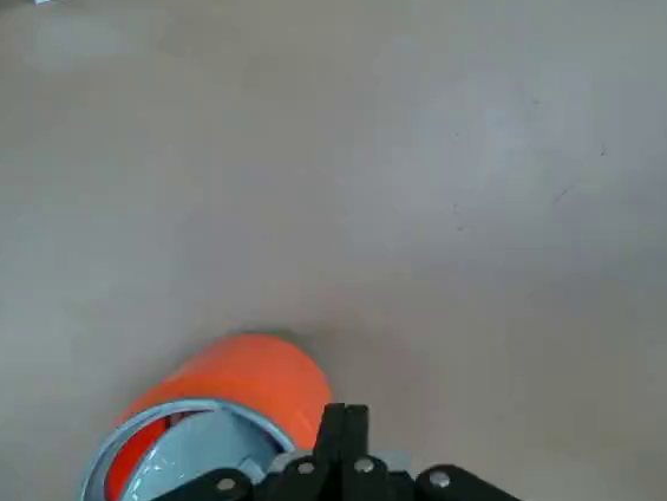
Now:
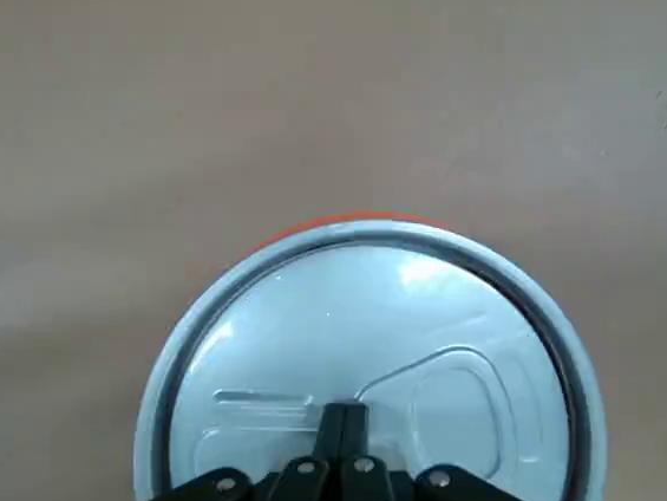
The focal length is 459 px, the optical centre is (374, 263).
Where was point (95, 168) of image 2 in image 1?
[47, 296]
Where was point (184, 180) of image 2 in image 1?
[112, 299]
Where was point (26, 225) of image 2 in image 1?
[3, 341]
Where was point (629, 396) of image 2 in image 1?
[440, 422]
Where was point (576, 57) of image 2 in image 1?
[389, 184]
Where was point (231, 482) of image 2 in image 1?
on the gripper
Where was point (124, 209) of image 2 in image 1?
[72, 324]
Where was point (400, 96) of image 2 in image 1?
[261, 226]
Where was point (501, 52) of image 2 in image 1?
[333, 186]
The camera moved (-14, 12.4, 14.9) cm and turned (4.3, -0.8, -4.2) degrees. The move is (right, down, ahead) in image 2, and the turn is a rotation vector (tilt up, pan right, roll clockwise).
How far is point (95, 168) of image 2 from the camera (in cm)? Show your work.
Match in image 1: (47, 296)
Lens distortion: small
Corrected for the turn = (47, 296) rotated by (-4.3, 0.8, 4.2) degrees = (52, 307)
Shift in y = 307 − 168 = 139 px
Pixels from centre = 307 − 263 = 44 px
Depth = (focal length × move down − pixels from centre × move ahead) / shift = (459 × 12.4 − 44 × 14.9) / 139 = (5691.6 − 655.6) / 139 = 5036 / 139 = 36.2 cm
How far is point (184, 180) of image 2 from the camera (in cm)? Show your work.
Match in image 1: (112, 299)
Lens distortion: small
Corrected for the turn = (112, 299) rotated by (-4.3, 0.8, 4.2) degrees = (115, 314)
Shift in y = 314 − 180 = 134 px
Pixels from centre = 314 − 263 = 51 px
Depth = (focal length × move down − pixels from centre × move ahead) / shift = (459 × 12.4 − 51 × 14.9) / 134 = (5691.6 − 759.9) / 134 = 4931.7 / 134 = 36.8 cm
